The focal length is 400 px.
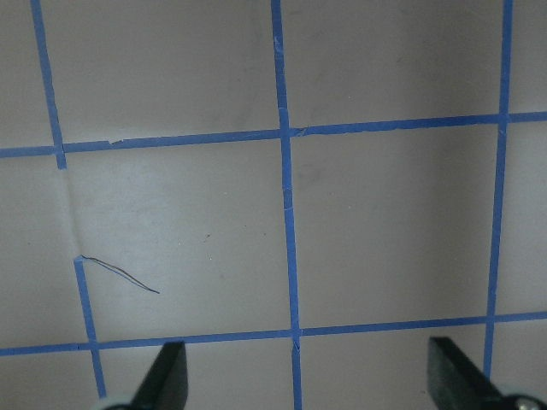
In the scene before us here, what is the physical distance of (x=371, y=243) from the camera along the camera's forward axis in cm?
46.2

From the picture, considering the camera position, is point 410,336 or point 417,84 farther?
point 410,336

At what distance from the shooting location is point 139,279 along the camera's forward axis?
1.533 ft

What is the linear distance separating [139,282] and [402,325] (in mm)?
321

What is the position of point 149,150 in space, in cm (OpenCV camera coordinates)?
(-13.7, -5.9, 43.4)

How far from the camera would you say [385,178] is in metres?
0.445

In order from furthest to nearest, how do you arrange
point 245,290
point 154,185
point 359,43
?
point 245,290 > point 154,185 > point 359,43

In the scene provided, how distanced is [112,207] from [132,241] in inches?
1.72

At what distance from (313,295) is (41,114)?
0.363 metres

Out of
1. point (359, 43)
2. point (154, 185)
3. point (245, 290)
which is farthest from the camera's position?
point (245, 290)

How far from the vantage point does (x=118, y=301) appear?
473mm

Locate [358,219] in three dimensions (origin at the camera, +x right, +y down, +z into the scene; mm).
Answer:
(95, 17, 455)

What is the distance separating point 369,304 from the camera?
479mm

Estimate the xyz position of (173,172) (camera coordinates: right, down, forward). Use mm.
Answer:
(-113, -36, 440)

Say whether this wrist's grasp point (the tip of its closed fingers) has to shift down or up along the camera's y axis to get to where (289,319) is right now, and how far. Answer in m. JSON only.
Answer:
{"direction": "down", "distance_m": 0.080}

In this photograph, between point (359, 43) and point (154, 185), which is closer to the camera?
point (359, 43)

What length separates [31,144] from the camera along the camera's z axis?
431 mm

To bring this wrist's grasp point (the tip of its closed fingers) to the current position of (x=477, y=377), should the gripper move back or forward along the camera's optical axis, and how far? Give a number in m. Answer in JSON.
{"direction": "back", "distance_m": 0.045}

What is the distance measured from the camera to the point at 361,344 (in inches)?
19.31

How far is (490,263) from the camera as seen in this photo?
1.540ft

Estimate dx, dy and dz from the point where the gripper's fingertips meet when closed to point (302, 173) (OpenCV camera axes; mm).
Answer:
(19, -92, 282)

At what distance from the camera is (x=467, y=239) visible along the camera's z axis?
46.2 centimetres

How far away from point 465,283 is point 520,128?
0.187m

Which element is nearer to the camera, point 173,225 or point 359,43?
point 359,43

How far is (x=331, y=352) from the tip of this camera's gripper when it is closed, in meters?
0.360

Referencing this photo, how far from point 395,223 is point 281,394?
0.851 feet

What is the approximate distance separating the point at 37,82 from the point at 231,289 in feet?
1.010
